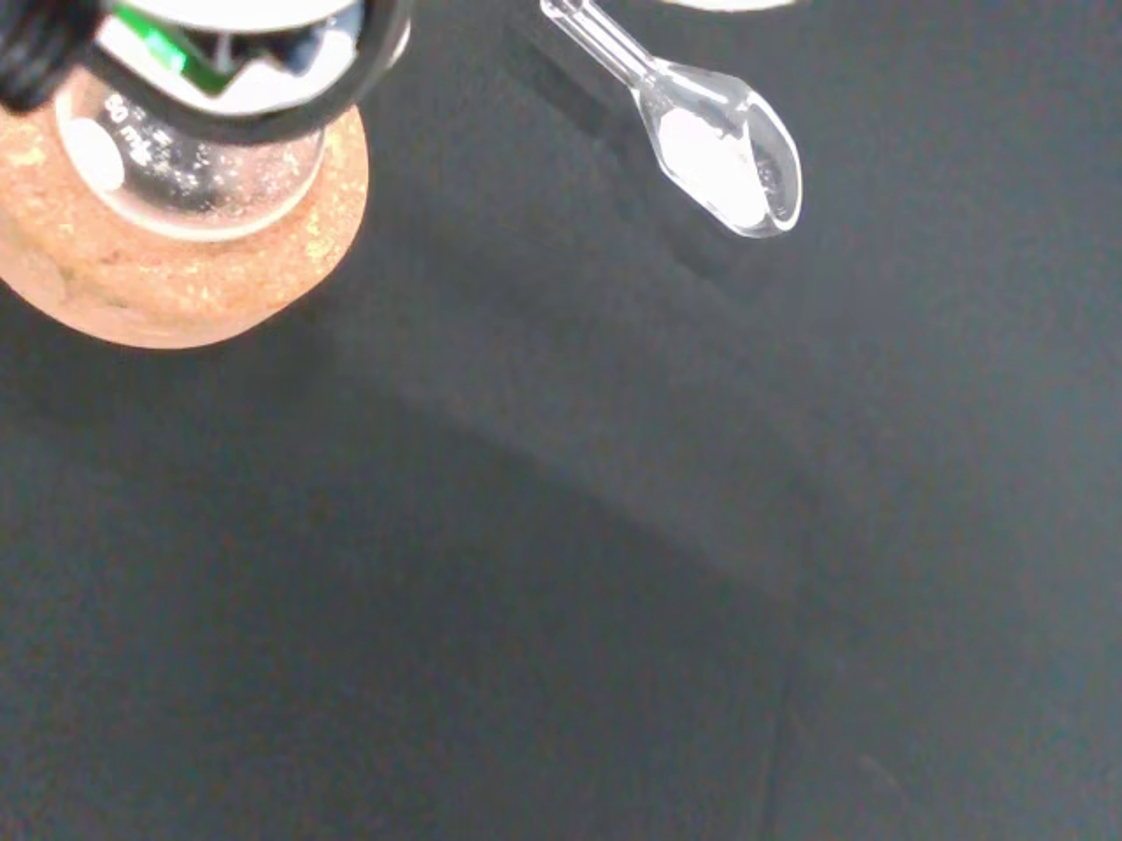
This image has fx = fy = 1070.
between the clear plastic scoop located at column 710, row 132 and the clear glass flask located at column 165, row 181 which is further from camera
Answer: clear plastic scoop
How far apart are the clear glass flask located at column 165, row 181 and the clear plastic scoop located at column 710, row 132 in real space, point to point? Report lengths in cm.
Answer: 18.2
